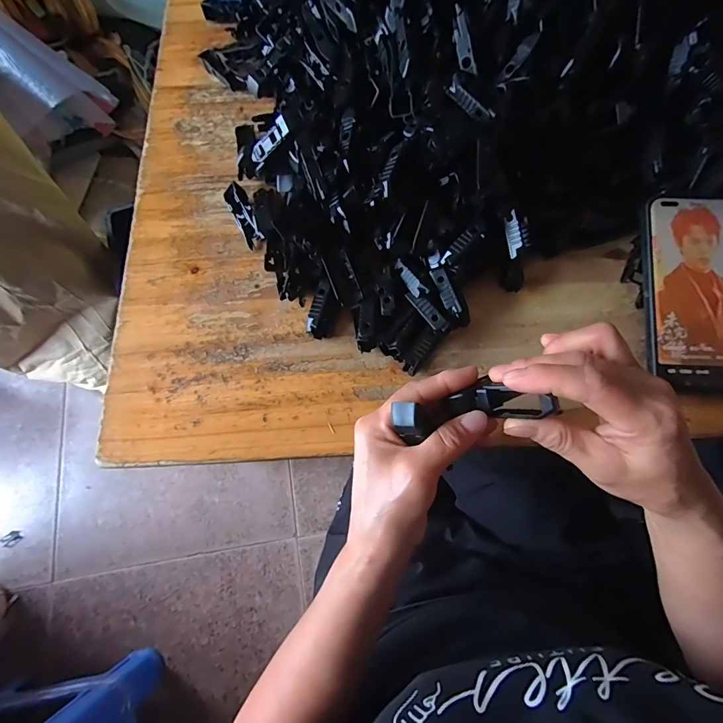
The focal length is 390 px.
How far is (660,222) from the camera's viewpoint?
32.1 centimetres

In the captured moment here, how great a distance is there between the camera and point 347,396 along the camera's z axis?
320 mm

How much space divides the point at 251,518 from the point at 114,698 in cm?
39.5

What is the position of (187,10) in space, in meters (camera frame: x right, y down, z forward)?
(-0.205, -0.414, 0.461)

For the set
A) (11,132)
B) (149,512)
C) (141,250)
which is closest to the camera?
(141,250)

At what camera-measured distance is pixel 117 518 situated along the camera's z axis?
1013mm

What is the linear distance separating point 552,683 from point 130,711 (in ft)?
3.11

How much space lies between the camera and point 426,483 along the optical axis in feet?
0.71

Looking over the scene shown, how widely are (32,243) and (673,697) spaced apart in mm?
1070

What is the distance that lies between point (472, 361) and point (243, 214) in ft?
0.81

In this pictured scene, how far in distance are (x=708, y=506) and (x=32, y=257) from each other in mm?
1065

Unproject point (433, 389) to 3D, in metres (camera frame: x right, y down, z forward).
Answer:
(0.045, 0.018, 0.246)

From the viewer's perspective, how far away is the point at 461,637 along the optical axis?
0.29m

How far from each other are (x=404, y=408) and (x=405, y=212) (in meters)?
0.17

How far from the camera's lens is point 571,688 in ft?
0.66

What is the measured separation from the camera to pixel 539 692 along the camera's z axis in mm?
207

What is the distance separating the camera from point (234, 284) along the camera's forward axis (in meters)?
0.36

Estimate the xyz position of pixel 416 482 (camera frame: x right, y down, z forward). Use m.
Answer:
(0.030, 0.067, 0.217)

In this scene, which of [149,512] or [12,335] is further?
[149,512]

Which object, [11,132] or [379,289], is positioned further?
[11,132]

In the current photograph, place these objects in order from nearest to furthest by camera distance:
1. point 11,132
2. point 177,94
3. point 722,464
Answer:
1. point 177,94
2. point 722,464
3. point 11,132

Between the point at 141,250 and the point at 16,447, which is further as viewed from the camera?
the point at 16,447

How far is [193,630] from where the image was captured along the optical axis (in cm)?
92.3
